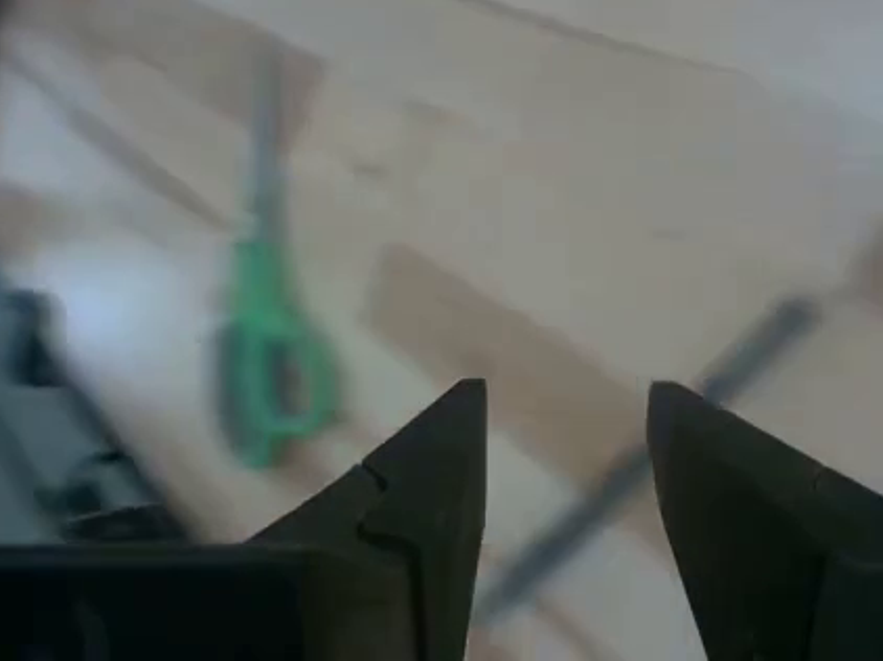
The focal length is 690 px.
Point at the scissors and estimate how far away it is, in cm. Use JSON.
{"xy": [277, 356], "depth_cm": 29.7}
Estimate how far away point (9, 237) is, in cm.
47.5
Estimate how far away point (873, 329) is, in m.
0.174
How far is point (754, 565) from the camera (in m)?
0.072
